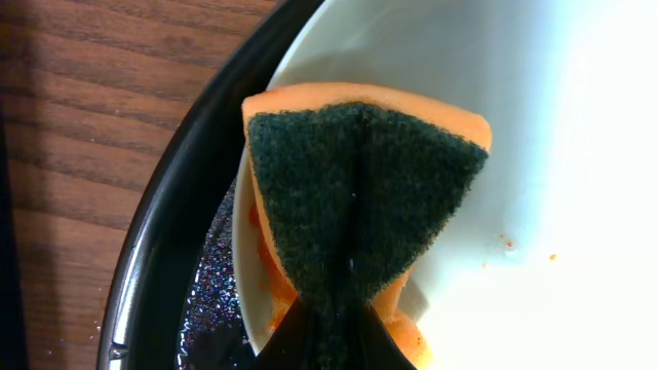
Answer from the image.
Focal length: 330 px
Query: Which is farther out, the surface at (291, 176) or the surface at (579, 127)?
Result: the surface at (579, 127)
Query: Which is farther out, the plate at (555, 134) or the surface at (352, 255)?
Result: the plate at (555, 134)
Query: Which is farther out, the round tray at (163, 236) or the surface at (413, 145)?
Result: the round tray at (163, 236)
